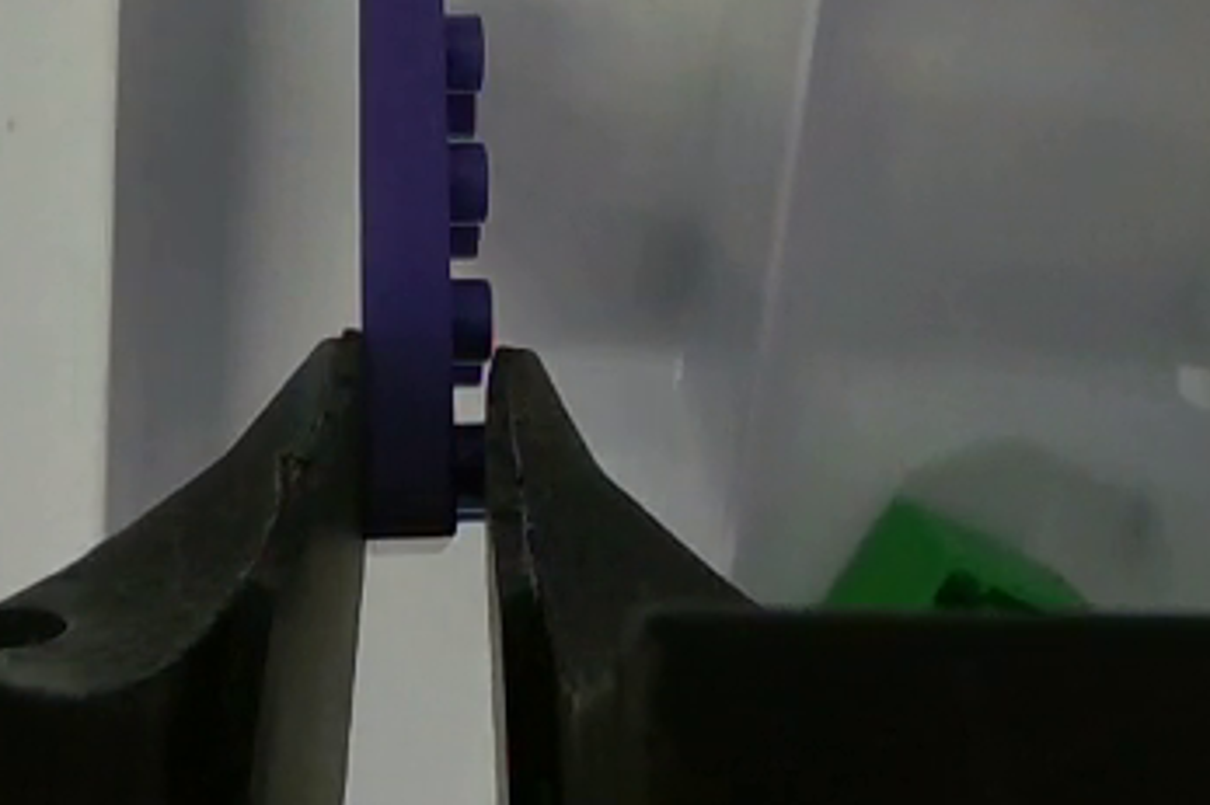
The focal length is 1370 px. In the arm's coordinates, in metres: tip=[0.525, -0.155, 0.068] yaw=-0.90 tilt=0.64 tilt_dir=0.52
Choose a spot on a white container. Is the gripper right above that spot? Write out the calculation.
White container: pixel (981, 109)
Spot straight below the gripper: (428, 375)
Offset right in the image ~ 0.078 m
Offset up in the image ~ 0.021 m
Image right, in the arm's axes = (cos(yaw), sin(yaw)) = (cos(-0.90), sin(-0.90)) = (0.622, -0.783)
Image up, in the arm's axes = (-sin(yaw), cos(yaw)) = (0.783, 0.622)
Move = offset right * image right + offset up * image up = 0.078 * (0.622, -0.783) + 0.021 * (0.783, 0.622) = (0.065, -0.048) m
New position = tip + move = (0.525, -0.155) + (0.065, -0.048) = (0.590, -0.203) m
Distance to move = sqrt(0.065**2 + (-0.048)**2) = 0.081 m
Lined up (within 0.02 m)? 0.081 >= 0.02, so no
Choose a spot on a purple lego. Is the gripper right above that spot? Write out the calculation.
Purple lego: pixel (423, 57)
Spot straight below the gripper: (428, 375)
Offset right in the image ~ 0.000 m
Offset up in the image ~ 0.034 m
Image right, in the arm's axes = (cos(yaw), sin(yaw)) = (cos(-0.90), sin(-0.90)) = (0.622, -0.783)
Image up, in the arm's axes = (-sin(yaw), cos(yaw)) = (0.783, 0.622)
Move = offset right * image right + offset up * image up = 0.000 * (0.622, -0.783) + 0.034 * (0.783, 0.622) = (0.027, 0.021) m
New position = tip + move = (0.525, -0.155) + (0.027, 0.021) = (0.552, -0.134) m
Distance to move = sqrt(0.027**2 + 0.021**2) = 0.034 m
Lined up (within 0.02 m)? 0.034 >= 0.02, so no
